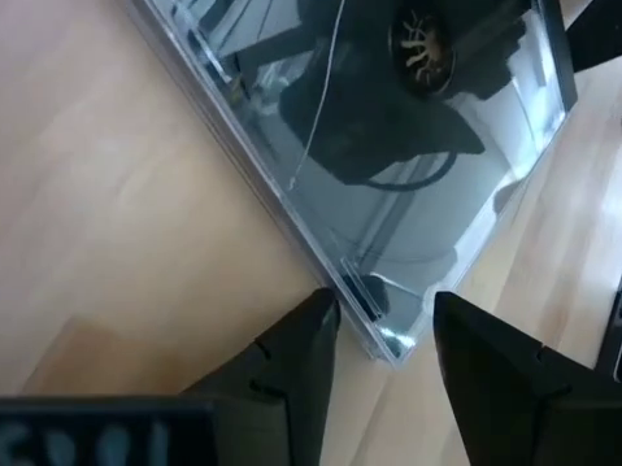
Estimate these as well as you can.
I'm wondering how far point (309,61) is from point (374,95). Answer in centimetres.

Approximately 2.2 centimetres

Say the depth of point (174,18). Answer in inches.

Approximately 3.2 inches

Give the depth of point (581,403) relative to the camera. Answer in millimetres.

Approximately 50 millimetres

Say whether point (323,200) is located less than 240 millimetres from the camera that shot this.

Yes

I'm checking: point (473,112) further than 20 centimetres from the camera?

No

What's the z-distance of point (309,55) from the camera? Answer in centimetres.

Approximately 10.1 centimetres

